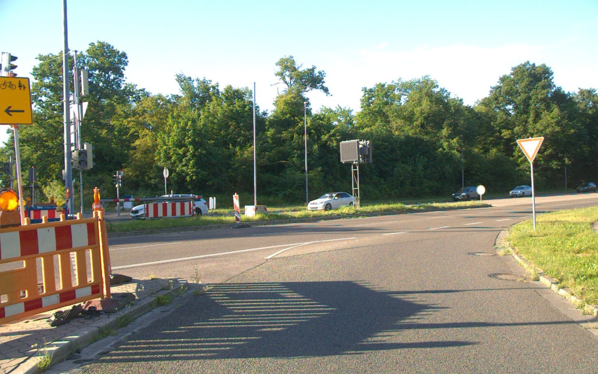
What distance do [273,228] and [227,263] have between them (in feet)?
31.4

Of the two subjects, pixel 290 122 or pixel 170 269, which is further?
pixel 290 122

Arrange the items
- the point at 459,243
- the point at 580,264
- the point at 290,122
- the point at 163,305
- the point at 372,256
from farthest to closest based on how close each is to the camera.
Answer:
1. the point at 290,122
2. the point at 459,243
3. the point at 372,256
4. the point at 580,264
5. the point at 163,305

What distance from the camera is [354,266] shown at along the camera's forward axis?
10094 millimetres

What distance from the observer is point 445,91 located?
74830 mm

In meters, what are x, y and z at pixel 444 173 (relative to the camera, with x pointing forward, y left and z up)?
(72.49, -20.31, 1.76)

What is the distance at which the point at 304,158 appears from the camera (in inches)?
2263

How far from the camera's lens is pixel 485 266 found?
10.1m

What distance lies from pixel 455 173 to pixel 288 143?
2747 cm

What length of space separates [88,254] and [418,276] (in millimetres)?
8290

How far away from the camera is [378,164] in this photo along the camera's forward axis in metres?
67.4

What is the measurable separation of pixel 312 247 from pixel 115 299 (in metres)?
7.49

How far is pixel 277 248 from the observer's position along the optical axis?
1302cm

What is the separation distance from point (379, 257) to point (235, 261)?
3133mm

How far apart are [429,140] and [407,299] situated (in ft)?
225

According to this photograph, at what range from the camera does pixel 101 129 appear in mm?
65968

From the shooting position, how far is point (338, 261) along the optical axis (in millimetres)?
10860

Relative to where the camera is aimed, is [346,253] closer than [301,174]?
Yes

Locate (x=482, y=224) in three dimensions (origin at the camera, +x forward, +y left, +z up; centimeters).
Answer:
(2054, -727, -142)

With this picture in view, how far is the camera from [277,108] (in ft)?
204

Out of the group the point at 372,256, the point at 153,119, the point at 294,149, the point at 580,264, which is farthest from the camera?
the point at 294,149

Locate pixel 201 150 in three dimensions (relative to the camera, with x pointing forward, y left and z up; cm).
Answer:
(4867, 908, 323)

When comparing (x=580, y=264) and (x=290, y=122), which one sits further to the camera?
(x=290, y=122)
